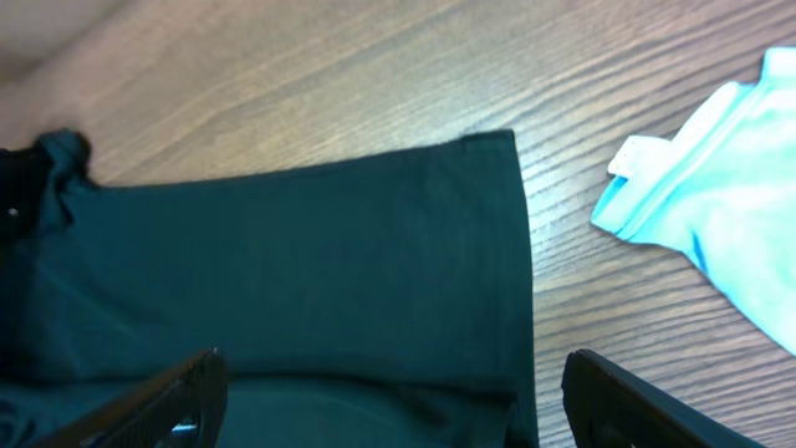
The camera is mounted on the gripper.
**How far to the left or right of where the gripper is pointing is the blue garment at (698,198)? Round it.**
Probably 6 in right.

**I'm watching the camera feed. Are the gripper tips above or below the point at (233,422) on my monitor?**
The gripper tips appear above the point at (233,422) in the picture.

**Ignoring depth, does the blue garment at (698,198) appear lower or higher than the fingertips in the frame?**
The blue garment at (698,198) is higher in the frame.

